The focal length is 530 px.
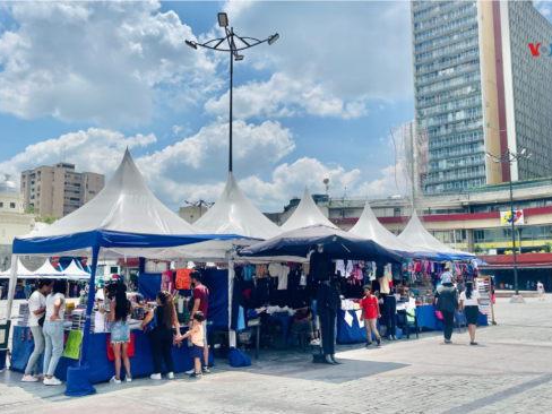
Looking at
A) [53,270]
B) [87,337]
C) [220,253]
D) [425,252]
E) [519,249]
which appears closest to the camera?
[87,337]

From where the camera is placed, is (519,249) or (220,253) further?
(519,249)

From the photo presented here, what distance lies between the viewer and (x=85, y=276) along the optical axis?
1494 inches

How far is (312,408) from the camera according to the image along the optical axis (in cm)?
707

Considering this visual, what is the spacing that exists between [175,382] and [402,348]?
6359mm

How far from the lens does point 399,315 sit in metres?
15.7

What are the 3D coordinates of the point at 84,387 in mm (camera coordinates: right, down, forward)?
(-2924, 2752, 7984)

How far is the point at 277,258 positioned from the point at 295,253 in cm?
152

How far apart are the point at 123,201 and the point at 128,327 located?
3.09 m

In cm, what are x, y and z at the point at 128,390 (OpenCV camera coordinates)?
(-232, 289, 825)

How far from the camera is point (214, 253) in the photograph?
1333cm

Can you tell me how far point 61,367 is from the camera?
29.2ft

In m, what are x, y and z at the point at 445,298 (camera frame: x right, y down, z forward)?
(4.45, 2.40, 14.16)

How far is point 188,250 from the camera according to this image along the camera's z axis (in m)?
12.8

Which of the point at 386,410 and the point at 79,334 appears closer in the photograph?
the point at 386,410

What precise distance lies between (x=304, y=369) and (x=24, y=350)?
5316 millimetres

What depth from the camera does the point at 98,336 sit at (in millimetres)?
8818

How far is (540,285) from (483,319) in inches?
1143

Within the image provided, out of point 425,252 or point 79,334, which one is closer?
point 79,334

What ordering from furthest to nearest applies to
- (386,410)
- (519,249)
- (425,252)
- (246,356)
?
(519,249)
(425,252)
(246,356)
(386,410)

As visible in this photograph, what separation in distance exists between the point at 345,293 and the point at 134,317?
26.7ft

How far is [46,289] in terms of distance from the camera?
363 inches

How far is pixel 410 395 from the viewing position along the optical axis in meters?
7.81
